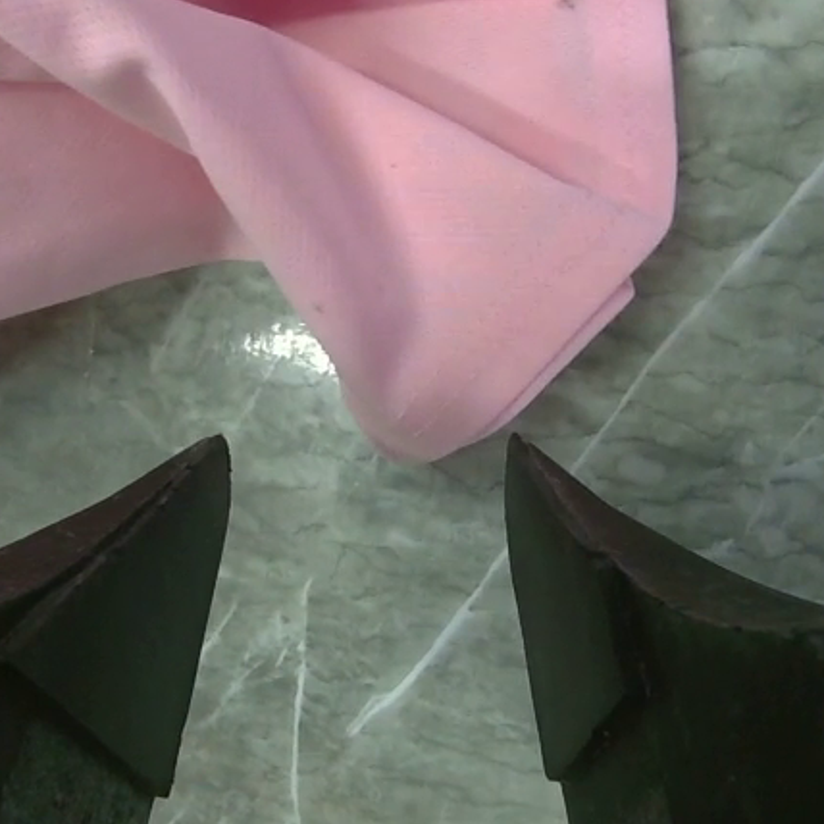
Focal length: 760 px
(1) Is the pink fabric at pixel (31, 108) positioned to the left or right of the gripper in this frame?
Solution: Left
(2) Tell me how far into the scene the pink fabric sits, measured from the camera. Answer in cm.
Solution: 14.5 cm
